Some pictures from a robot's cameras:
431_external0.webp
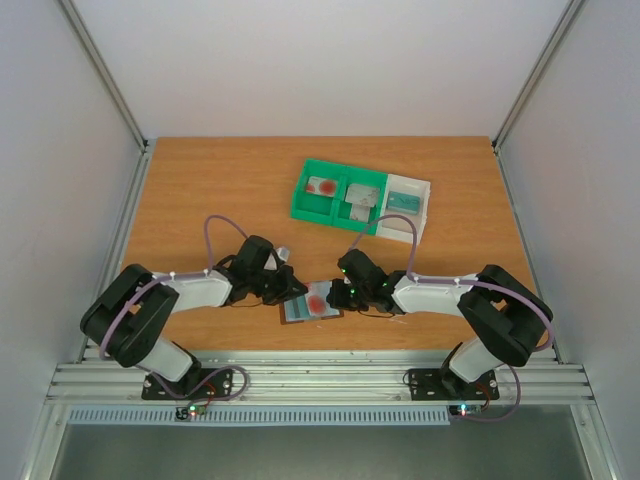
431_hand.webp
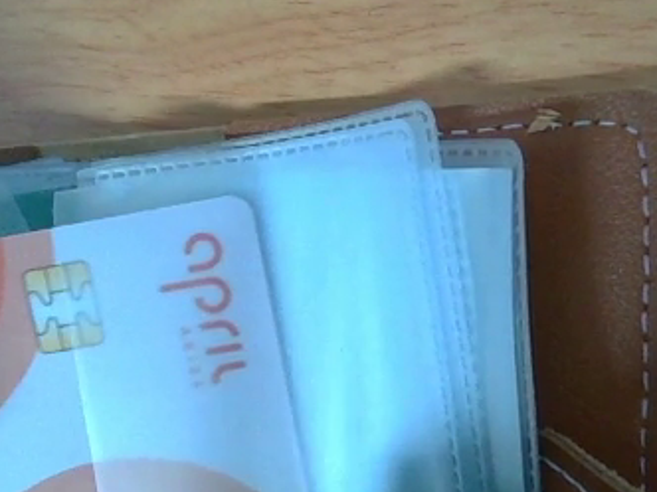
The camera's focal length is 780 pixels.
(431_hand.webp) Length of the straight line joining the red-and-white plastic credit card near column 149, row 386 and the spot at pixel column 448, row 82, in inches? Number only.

2.1

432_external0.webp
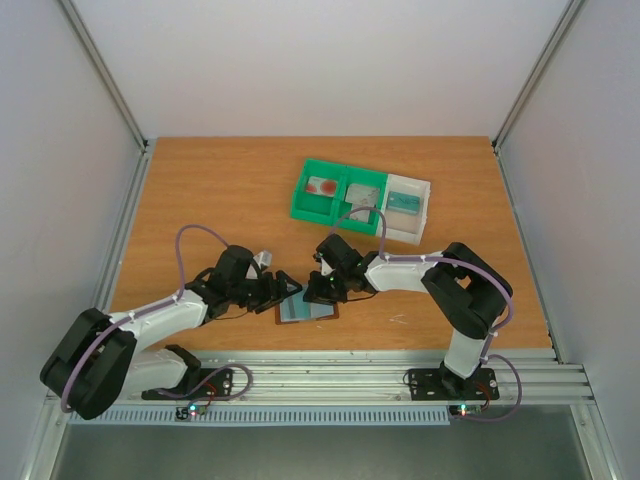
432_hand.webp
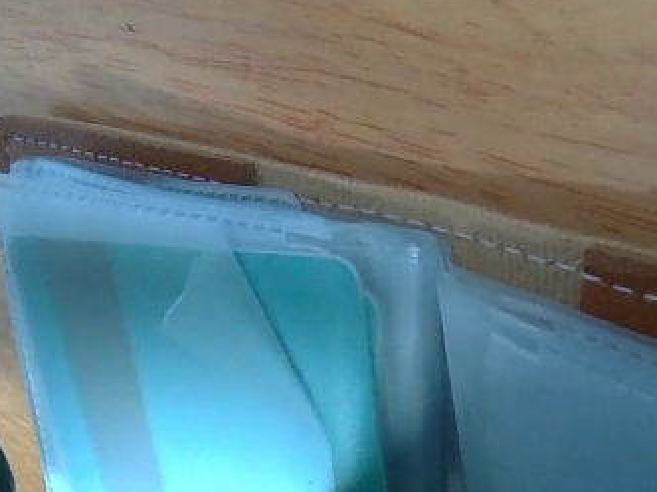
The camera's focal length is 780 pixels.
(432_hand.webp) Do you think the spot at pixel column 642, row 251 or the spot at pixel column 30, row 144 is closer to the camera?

spot at pixel column 642, row 251

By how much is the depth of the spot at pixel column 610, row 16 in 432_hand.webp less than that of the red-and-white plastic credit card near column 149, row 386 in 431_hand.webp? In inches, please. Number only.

1.5

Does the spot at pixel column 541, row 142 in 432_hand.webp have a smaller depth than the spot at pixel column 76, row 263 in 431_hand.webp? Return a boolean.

True

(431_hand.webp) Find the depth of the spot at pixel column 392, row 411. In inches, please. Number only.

3.5

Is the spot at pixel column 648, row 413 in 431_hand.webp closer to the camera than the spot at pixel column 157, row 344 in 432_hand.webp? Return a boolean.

True

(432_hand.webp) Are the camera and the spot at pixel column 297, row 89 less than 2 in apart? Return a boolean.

False

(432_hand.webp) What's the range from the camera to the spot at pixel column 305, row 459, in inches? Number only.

3.6

